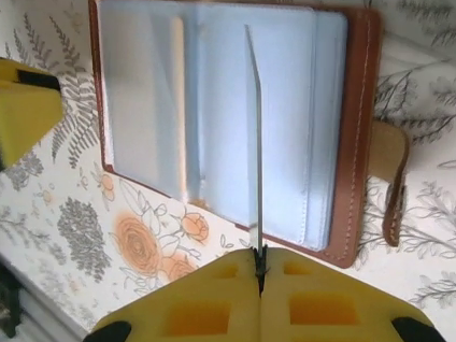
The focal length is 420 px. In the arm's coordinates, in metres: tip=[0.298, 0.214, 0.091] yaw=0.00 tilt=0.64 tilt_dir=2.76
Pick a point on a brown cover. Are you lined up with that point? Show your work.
Brown cover: at (365, 29)
Going straight down, the gripper lands at: (376, 166)
Offset right in the picture ≈ -0.005 m
Offset up in the picture ≈ 0.050 m
Picture right, in the arm's axes = (cos(yaw), sin(yaw)) = (cos(0.00), sin(0.00)) = (1.000, 0.000)
Picture up, in the arm's axes = (-sin(yaw), cos(yaw)) = (0.000, 1.000)
Move = offset right * picture right + offset up * picture up = -0.005 * (1.000, 0.000) + 0.050 * (0.000, 1.000) = (-0.005, 0.050) m
New position = tip + move = (0.298, 0.214) + (-0.005, 0.050) = (0.293, 0.264) m
Distance to move = sqrt((-0.005)^2 + 0.050^2) = 0.050 m
Lined up (within 0.02 m)? 0.050 >= 0.02, so no
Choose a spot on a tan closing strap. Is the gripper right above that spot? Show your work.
Tan closing strap: at (388, 153)
Going straight down, the gripper lands at: (376, 166)
Offset right in the picture ≈ 0.004 m
Offset up in the picture ≈ 0.006 m
Picture right, in the arm's axes = (cos(yaw), sin(yaw)) = (cos(0.00), sin(0.00)) = (1.000, 0.000)
Picture up, in the arm's axes = (-sin(yaw), cos(yaw)) = (0.000, 1.000)
Move = offset right * picture right + offset up * picture up = 0.004 * (1.000, 0.000) + 0.006 * (0.000, 1.000) = (0.004, 0.006) m
New position = tip + move = (0.298, 0.214) + (0.004, 0.006) = (0.302, 0.220) m
Distance to move = sqrt(0.004^2 + 0.006^2) = 0.007 m
Lined up (within 0.02 m)? 0.007 < 0.02, so yes
